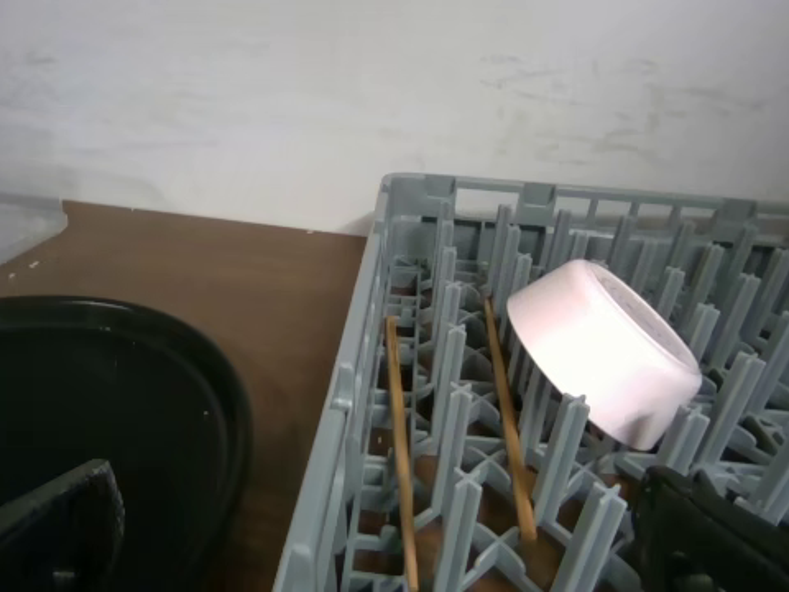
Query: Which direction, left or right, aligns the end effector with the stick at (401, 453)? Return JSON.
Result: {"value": "right"}
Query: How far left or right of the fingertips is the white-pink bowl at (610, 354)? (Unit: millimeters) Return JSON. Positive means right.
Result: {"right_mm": 124}
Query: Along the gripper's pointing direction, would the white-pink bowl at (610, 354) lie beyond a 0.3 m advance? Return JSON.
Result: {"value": false}
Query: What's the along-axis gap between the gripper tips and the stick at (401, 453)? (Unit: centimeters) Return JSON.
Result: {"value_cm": 16.9}
